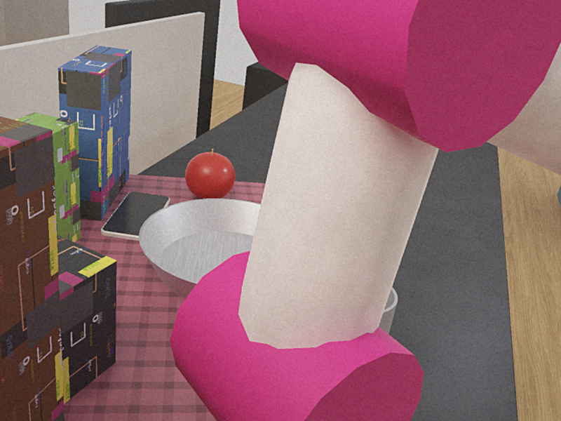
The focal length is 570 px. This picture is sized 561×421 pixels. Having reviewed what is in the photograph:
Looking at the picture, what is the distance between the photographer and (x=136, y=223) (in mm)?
831

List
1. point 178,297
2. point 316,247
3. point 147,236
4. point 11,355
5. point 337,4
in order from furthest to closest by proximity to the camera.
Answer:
point 147,236 → point 178,297 → point 11,355 → point 316,247 → point 337,4

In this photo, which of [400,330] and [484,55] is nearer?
[484,55]

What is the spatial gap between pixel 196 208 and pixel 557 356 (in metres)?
1.911

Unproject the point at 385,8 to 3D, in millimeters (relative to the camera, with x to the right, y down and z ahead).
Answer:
(38, -73, 208)

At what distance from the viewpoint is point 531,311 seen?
97.83 inches

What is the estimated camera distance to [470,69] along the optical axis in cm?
23.2

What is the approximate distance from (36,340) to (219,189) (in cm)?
53.7

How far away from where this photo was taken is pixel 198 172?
908 mm

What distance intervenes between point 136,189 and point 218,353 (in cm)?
67.5

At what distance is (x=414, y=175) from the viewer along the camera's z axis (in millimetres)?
270

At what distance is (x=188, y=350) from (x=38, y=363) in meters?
0.140

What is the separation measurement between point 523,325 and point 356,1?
2.438 metres

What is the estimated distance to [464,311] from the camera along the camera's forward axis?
76.1cm

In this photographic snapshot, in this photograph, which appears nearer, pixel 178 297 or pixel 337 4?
pixel 337 4

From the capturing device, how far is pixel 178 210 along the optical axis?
82.2 cm

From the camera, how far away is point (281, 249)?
286 mm

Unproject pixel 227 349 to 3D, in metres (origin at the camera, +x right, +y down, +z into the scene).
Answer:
(-0.029, 0.077, 0.317)

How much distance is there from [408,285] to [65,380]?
0.472 metres

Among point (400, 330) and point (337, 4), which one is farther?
point (400, 330)

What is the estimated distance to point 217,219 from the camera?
853mm

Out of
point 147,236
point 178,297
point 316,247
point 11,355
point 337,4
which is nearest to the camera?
point 337,4

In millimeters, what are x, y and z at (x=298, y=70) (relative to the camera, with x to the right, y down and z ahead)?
(8, -66, 269)
